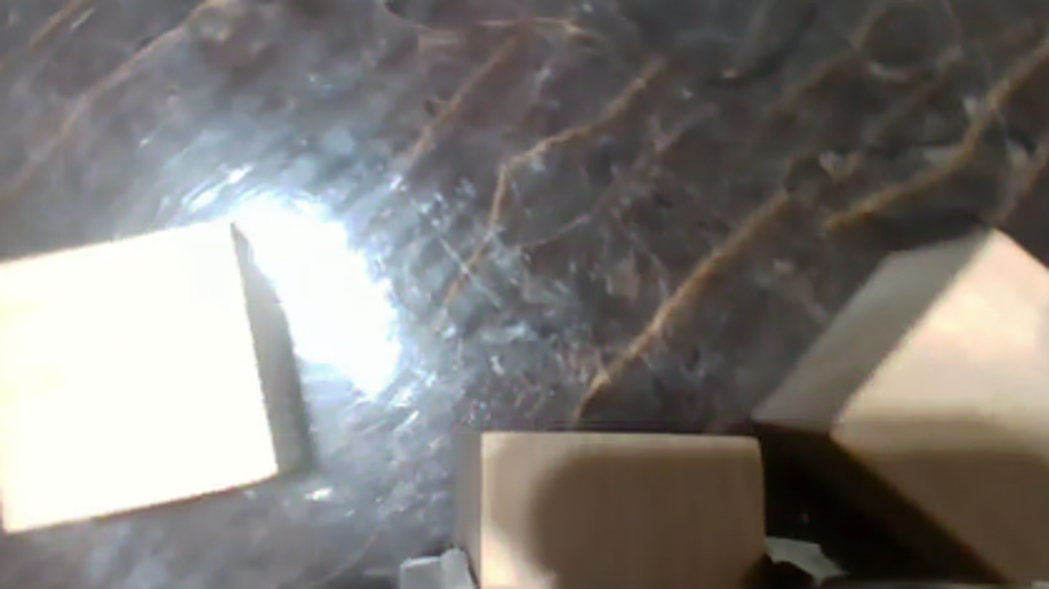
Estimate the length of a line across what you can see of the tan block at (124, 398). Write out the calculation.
True size ≈ 4.8 cm
Edges: (96, 247), (145, 505)
Apparent size = √((145 − 96)² + (505 − 247)²) = 263 px
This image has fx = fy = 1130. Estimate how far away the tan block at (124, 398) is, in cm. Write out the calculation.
Depth = focal length × true size ÷ apparent size = 1130 × 4.8 ÷ 263 = 20.6 cm
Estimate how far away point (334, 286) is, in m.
0.254
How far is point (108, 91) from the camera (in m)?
0.256
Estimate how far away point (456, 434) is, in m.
0.253
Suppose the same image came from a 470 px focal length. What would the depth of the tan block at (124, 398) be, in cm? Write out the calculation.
Depth = focal length × true size ÷ apparent size = 470 × 4.8 ÷ 263 = 8.6 cm
